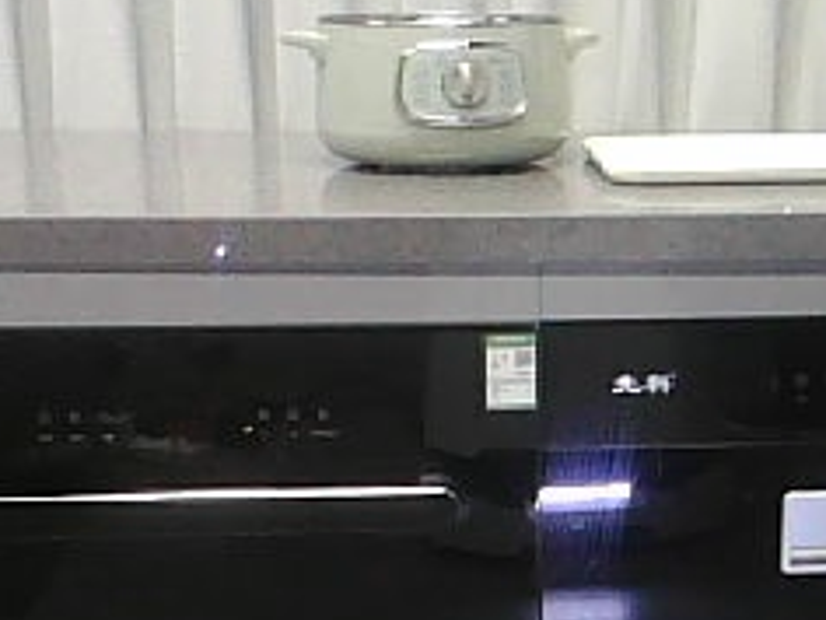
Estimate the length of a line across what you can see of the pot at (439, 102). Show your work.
Actual span ≈ 13.6 cm
Opposite edges: (439, 15), (439, 169)
Apparent span = 169 - 15 = 154 px
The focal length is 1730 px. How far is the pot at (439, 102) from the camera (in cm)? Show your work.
Depth = focal length × actual span / apparent span = 1730 × 13.6 / 154 = 152.8 cm
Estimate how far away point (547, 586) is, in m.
1.517
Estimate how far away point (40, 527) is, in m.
1.446
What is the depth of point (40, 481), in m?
1.443
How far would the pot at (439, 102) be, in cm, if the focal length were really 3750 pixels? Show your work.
Depth = focal length × actual span / apparent span = 3750 × 13.6 / 154 = 331.2 cm
